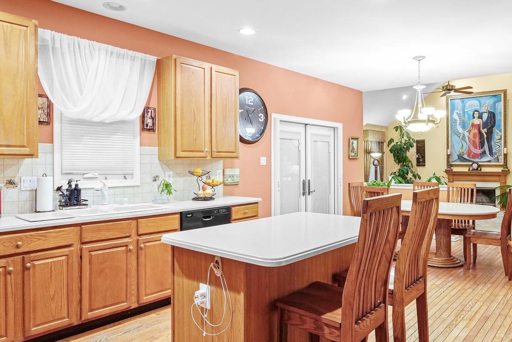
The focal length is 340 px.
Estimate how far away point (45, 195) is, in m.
2.788
